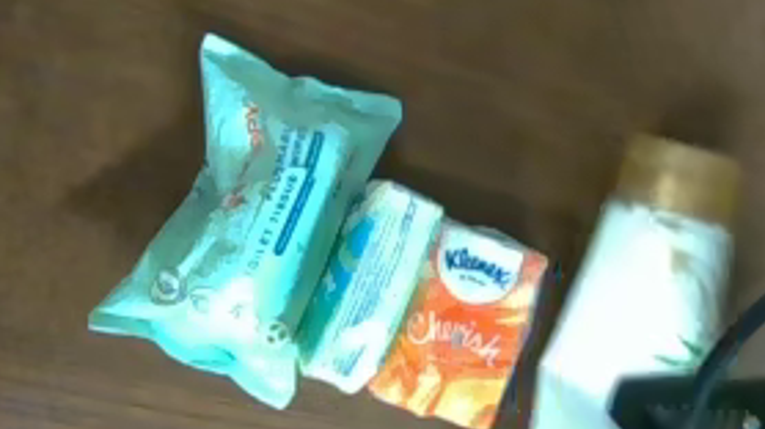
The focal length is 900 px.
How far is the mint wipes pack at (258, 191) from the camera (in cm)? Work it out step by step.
Actual size ≈ 11.8 cm
Opposite edges: (187, 365), (305, 78)
Apparent size = √((305 − 187)² + (365 − 78)²) = 310 px
Distance = focal length × actual size ÷ apparent size = 900 × 11.8 ÷ 310 = 34.3 cm
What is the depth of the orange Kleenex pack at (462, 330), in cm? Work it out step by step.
Actual size ≈ 7.3 cm
Opposite edges: (427, 413), (502, 238)
Apparent size = √((502 − 427)² + (413 − 238)²) = 190 px
Distance = focal length × actual size ÷ apparent size = 900 × 7.3 ÷ 190 = 34.6 cm
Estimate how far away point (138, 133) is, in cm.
36.3
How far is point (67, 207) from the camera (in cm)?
35.8
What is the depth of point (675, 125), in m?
0.40
